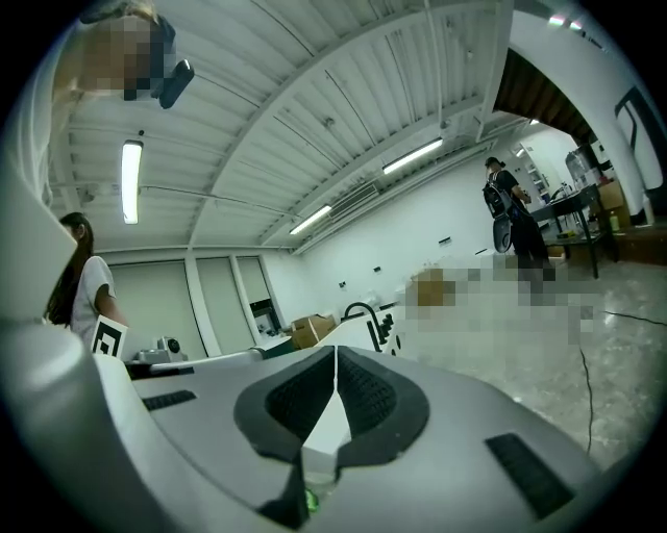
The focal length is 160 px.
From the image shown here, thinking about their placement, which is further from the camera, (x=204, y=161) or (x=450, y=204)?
(x=450, y=204)

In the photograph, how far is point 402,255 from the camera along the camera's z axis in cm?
373.9

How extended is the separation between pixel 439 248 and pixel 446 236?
0.318 meters

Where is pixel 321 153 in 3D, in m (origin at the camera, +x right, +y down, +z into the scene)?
(-0.206, -1.716, 2.098)

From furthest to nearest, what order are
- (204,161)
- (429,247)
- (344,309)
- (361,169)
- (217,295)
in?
1. (344,309)
2. (429,247)
3. (217,295)
4. (361,169)
5. (204,161)

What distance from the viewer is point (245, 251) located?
3.689 m

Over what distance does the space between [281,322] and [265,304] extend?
2.087 feet

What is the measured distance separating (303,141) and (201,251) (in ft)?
9.664

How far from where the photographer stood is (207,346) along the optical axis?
2.244 metres

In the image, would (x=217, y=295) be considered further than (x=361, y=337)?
Yes

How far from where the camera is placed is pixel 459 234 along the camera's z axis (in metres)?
3.030

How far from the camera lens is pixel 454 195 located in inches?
117.22

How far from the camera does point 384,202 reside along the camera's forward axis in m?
3.833

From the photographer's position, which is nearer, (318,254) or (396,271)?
(396,271)

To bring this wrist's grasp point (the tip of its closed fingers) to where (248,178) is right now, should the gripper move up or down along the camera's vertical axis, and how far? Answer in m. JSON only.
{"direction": "up", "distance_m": 1.365}

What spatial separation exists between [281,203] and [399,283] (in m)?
3.311

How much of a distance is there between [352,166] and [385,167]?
0.565 metres

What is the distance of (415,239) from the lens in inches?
140.00

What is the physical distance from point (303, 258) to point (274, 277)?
1.432 m

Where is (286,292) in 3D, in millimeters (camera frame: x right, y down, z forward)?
(-1366, 723, 4259)

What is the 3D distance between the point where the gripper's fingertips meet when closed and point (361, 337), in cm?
179.0

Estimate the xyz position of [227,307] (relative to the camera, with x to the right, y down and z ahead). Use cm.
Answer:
(-230.5, 89.3, 295.4)

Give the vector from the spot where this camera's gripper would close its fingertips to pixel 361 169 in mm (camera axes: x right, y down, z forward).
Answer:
(459, -1743, 2368)

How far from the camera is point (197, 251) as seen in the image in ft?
8.814

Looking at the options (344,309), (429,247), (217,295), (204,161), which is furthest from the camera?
(344,309)

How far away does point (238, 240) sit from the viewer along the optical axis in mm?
3394

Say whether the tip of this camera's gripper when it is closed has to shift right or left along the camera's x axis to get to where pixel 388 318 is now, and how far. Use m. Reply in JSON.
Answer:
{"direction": "right", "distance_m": 0.417}
